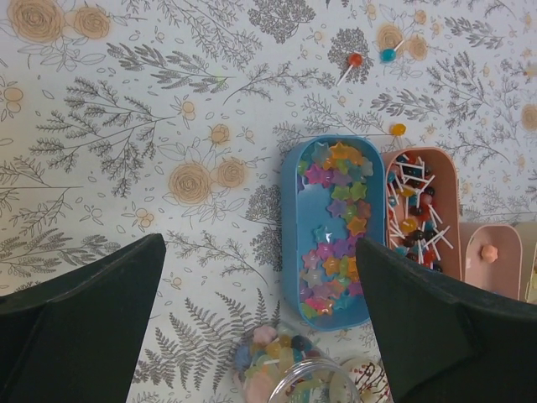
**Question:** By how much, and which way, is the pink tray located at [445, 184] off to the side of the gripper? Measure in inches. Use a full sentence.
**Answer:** The left/right displacement of the pink tray located at [445, 184] relative to the tool tip is 8.4 in to the right.

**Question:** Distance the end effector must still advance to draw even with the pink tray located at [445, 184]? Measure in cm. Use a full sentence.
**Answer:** The fingertips would draw even with the pink tray located at [445, 184] after a forward move of 18.0 cm.

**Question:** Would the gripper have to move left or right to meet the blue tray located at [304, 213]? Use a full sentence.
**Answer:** The side of the gripper that the blue tray located at [304, 213] is on is the right.

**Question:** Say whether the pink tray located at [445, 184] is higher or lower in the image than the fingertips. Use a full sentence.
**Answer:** In the image, the pink tray located at [445, 184] appears higher than the fingertips.

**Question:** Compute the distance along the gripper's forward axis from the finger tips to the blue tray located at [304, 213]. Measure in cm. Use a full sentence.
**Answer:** To be level with the blue tray located at [304, 213], the gripper must still advance 13.3 cm.

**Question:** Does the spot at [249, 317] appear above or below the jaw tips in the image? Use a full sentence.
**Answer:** The spot at [249, 317] appears below the jaw tips in the image.

